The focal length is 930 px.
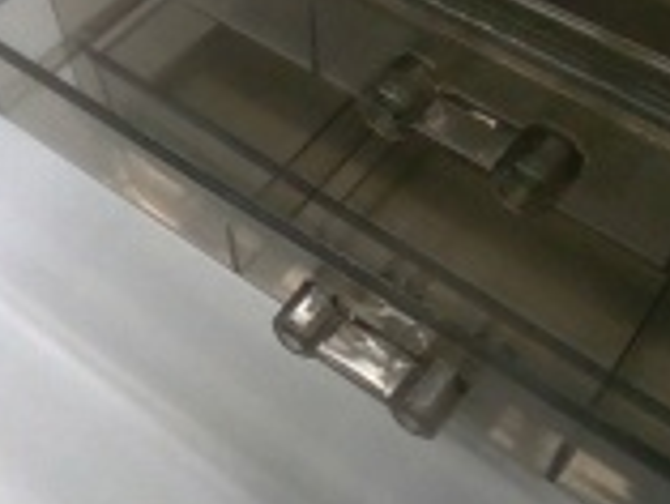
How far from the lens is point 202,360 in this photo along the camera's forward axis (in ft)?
0.72

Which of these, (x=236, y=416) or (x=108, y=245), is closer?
(x=236, y=416)

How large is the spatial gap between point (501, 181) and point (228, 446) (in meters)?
0.10

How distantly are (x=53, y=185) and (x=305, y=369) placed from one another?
3.46 inches

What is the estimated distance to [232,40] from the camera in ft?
0.59

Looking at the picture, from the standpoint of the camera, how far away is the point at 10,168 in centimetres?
25.2

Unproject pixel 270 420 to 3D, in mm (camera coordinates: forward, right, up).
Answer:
(212, -15, -38)

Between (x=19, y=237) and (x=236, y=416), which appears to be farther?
(x=19, y=237)

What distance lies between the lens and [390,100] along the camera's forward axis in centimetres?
14.8

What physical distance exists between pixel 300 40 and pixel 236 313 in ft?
0.27

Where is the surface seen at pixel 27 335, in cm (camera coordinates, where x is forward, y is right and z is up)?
(22.5, -7.5, -2.0)

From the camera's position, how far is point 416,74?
0.15 metres

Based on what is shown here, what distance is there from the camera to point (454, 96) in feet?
0.49

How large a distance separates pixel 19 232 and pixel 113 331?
41mm

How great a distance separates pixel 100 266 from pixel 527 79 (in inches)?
5.31

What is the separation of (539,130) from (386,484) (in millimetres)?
95

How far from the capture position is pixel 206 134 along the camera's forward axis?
214 mm

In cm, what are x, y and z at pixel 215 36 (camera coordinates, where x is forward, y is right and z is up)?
(18.4, -2.4, 4.3)

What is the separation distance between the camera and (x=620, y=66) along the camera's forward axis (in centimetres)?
13.0

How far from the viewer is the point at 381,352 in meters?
0.16
